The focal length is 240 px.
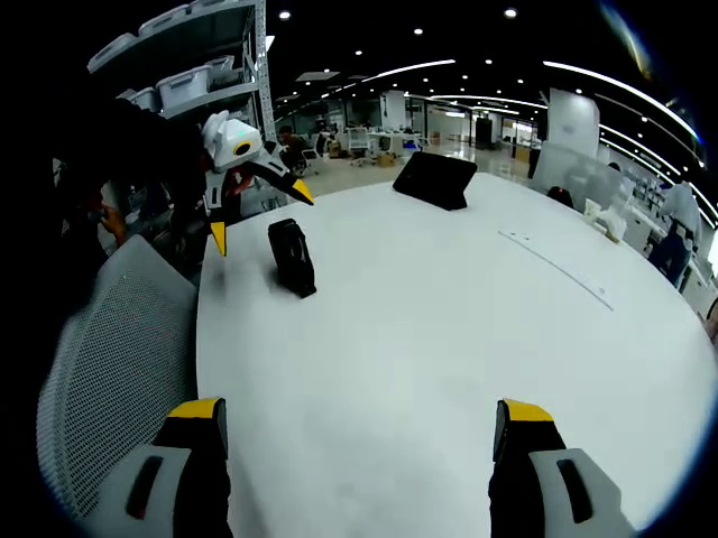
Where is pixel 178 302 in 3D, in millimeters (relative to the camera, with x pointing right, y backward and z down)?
(-299, -307, 28)

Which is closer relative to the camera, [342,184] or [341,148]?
[342,184]

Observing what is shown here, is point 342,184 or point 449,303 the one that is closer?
point 449,303

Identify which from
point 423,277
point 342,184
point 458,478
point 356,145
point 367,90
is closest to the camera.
point 458,478

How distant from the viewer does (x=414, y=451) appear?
156 mm

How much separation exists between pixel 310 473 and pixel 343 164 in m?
4.587

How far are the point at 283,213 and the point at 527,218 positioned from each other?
2.143 ft

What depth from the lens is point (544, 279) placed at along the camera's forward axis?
1.018ft

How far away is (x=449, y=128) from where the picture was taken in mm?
4671

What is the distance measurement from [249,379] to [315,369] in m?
0.073

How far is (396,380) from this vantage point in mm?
211

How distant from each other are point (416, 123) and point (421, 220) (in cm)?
592.0

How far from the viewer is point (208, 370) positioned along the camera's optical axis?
0.221m

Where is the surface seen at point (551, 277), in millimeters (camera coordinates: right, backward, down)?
(329, -314, -13)

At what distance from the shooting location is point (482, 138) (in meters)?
4.575

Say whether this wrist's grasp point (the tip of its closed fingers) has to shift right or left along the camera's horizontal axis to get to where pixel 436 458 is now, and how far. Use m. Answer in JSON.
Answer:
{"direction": "right", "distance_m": 0.058}

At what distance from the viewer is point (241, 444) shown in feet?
0.522

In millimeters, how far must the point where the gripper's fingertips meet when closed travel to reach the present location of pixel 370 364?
103

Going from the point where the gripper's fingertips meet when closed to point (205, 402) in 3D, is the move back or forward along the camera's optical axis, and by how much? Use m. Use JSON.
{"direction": "back", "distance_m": 0.041}

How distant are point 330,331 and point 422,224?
0.313 metres

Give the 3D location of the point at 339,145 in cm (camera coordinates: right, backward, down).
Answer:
(-41.9, -408.6, -274.9)

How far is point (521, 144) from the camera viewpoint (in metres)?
3.958

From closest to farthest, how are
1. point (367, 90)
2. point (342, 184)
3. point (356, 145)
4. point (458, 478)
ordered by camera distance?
1. point (458, 478)
2. point (342, 184)
3. point (356, 145)
4. point (367, 90)

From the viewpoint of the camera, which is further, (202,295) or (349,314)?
(202,295)

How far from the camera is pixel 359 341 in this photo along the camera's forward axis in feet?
0.822

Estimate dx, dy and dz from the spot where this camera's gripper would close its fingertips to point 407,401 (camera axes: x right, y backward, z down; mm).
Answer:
(38, -67, 44)

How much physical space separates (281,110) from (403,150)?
319.8 centimetres
